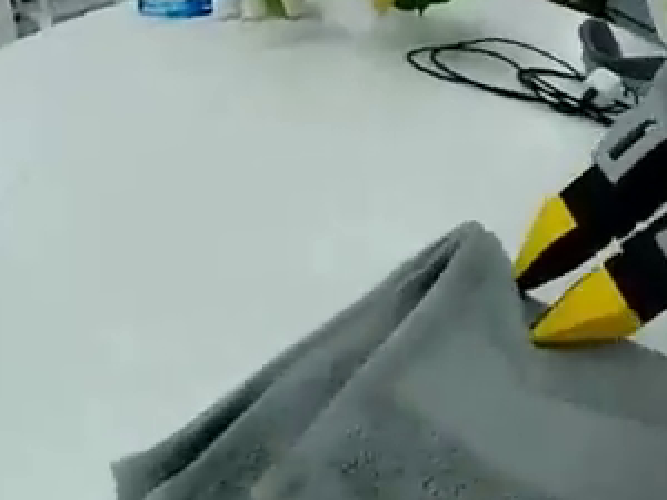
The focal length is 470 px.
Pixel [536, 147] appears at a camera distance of 15.6 inches.
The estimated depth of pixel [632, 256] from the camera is 6.1 inches.
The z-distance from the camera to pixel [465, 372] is 6.2 inches.
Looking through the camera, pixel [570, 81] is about 22.8 inches away.
